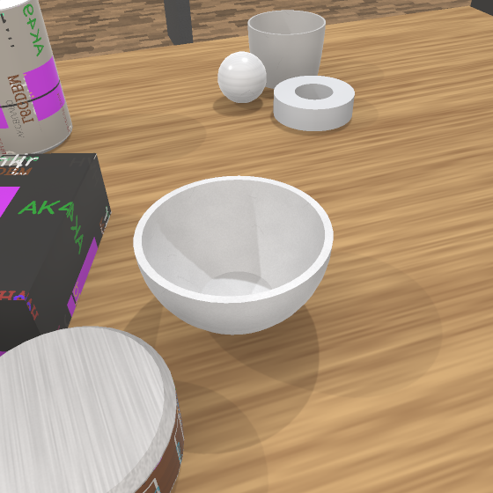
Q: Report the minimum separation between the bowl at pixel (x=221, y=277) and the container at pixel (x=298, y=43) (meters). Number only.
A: 0.22
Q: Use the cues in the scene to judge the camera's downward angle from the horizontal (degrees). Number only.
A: 41
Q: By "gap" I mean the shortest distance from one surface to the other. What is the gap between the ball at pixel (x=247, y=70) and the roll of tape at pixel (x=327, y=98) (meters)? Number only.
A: 0.01
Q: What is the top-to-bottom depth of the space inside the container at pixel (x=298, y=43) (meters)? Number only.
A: 0.04
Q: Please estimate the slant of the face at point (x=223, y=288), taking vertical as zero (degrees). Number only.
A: 90
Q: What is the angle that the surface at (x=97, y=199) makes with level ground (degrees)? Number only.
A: 90
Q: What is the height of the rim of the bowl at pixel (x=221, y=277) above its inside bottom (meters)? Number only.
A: 0.05
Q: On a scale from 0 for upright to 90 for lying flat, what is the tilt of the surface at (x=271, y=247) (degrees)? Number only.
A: 39
